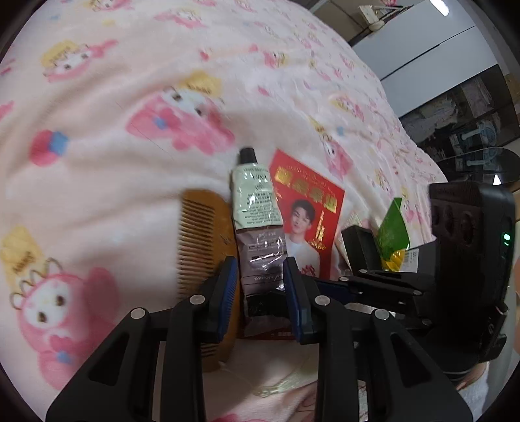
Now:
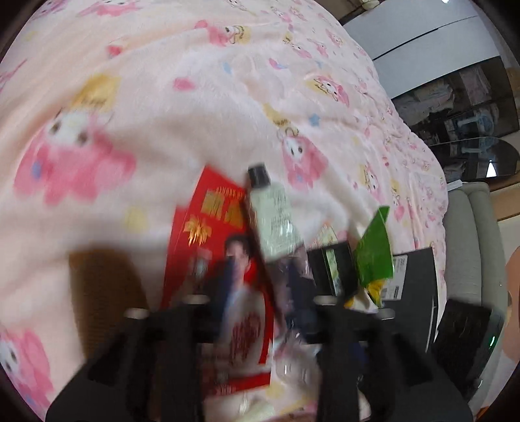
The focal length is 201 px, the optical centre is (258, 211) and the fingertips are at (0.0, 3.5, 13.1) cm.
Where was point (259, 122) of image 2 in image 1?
[310, 126]
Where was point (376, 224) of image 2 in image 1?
[392, 213]
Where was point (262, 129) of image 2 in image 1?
[311, 131]
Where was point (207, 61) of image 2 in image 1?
[271, 79]
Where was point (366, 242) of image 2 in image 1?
[385, 227]
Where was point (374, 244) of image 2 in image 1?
[393, 228]
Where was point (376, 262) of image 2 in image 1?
[396, 240]
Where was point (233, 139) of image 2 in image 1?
[298, 134]
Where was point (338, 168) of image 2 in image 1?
[360, 169]
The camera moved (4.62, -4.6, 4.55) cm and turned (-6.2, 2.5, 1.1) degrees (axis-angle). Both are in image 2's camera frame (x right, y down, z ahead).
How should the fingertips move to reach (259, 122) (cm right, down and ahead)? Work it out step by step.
Same point in image 1: (310, 126)
Lens distortion: too large to triangulate
Depth by eye: about 15.6 cm
Right of the camera: about 0.1 cm
Down from the camera: about -7.5 cm
From the fingertips = (right, down, depth) - fingertips = (0.1, -7.5, 15.6) - (0.0, 3.5, 13.1) = (0.1, -11.0, 2.5) cm
Would closing now pinch that exact spot? no
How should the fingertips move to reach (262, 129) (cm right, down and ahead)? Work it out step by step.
Same point in image 1: (311, 131)
Lens distortion: too large to triangulate
Depth by eye: about 15.8 cm
Right of the camera: about 0.4 cm
Down from the camera: about -6.9 cm
From the fingertips = (right, down, depth) - fingertips = (0.4, -6.9, 15.8) - (0.0, 3.5, 13.1) = (0.4, -10.4, 2.7) cm
Would closing now pinch that exact spot? no
